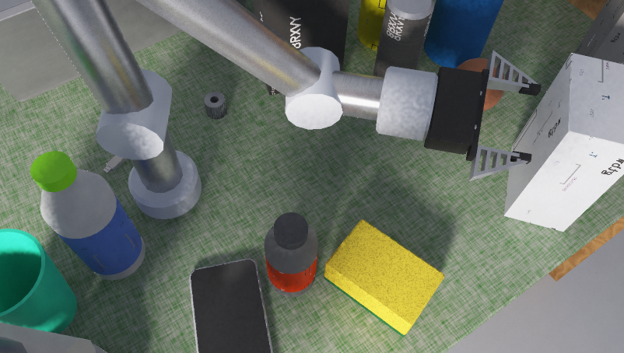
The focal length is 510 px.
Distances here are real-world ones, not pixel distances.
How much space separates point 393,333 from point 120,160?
1.187 feet

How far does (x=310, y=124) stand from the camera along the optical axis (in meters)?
0.518

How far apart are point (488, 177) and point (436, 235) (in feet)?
0.344

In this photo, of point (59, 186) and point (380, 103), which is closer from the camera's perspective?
point (59, 186)

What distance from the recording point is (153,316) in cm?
50.6

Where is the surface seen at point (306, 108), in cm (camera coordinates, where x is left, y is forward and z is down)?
(0.6, 49.5, -6.7)

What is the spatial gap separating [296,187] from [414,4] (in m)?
0.243

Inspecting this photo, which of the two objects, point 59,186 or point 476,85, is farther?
point 476,85

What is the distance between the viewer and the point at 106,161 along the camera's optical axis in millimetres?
599

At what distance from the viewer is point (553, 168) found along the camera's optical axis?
48.2 centimetres

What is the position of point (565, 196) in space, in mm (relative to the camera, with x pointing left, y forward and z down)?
(-257, 512, 20)

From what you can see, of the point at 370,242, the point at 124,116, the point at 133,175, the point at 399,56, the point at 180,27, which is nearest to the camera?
the point at 180,27

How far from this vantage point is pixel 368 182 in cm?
59.3

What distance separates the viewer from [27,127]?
2.039 ft

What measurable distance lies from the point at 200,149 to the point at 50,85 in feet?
0.706

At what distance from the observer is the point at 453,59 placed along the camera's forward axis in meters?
0.677

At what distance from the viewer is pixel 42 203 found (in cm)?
41.9
